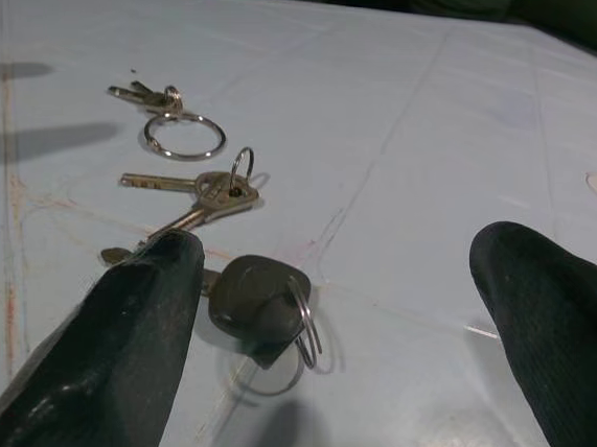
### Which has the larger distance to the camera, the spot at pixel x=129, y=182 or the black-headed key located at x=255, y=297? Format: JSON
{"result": "spot at pixel x=129, y=182"}

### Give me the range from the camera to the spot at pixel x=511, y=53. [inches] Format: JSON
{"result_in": 21.2}

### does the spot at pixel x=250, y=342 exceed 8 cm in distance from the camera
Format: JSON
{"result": true}

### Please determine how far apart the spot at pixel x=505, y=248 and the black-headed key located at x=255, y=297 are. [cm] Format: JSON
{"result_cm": 8.3}

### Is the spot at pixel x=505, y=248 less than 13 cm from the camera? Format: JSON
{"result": true}

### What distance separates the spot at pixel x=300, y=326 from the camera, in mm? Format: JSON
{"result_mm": 146}

